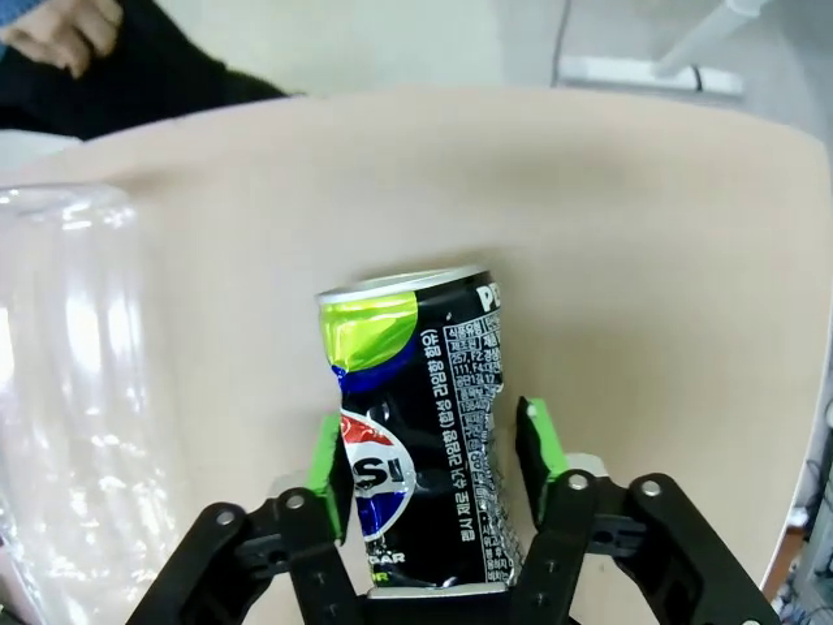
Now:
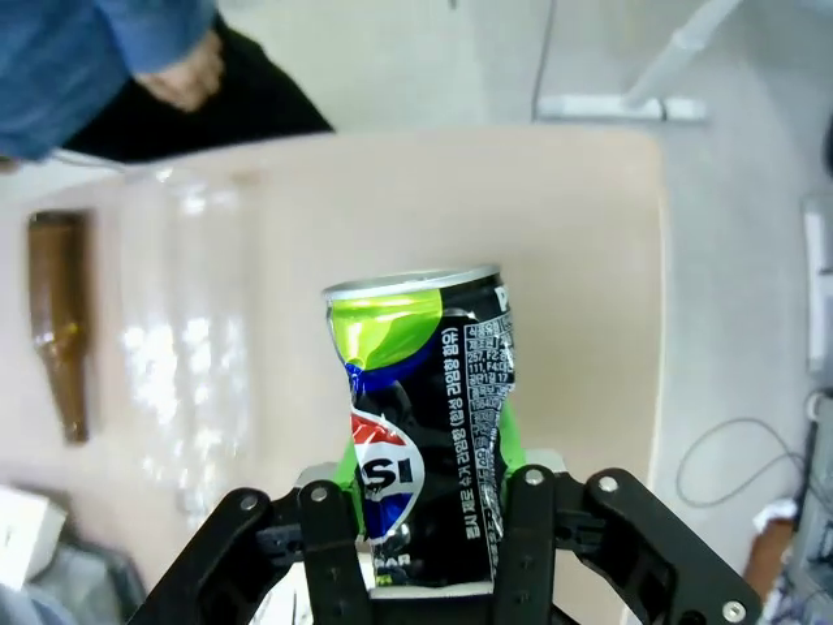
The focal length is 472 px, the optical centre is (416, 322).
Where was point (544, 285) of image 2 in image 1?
[664, 390]
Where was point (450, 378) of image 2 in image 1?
moved
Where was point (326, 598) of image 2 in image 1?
on the gripper
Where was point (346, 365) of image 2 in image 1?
moved
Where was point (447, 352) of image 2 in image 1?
moved
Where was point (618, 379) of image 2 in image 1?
[739, 520]
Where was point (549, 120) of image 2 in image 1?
[571, 84]
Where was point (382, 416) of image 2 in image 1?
moved
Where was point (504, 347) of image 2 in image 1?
moved
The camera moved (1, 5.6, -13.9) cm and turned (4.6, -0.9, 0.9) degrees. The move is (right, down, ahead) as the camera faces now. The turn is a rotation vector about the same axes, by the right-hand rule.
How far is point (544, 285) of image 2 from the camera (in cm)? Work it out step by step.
Match in image 1: (664, 390)
Lens distortion: too large to triangulate
Depth ≈ 28.3 cm
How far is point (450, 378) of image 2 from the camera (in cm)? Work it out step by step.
Match in image 1: it moved, so can't triangulate
Depth ≈ 11.0 cm
